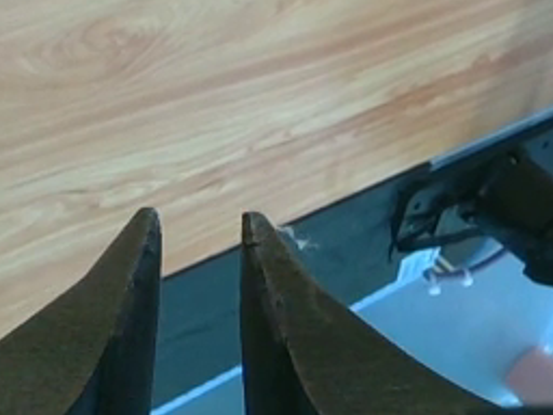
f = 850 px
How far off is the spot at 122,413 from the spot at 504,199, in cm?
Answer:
I get 56.2cm.
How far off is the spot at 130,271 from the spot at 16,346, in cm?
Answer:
I get 2.6cm.
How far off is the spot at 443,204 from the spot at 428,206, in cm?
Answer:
I get 1.7cm.
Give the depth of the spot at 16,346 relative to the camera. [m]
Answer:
I'd estimate 0.086m.
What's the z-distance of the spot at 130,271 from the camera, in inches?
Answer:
The camera is 4.3in from the spot at 130,271.
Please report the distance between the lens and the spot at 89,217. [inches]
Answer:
It's about 15.7in away.
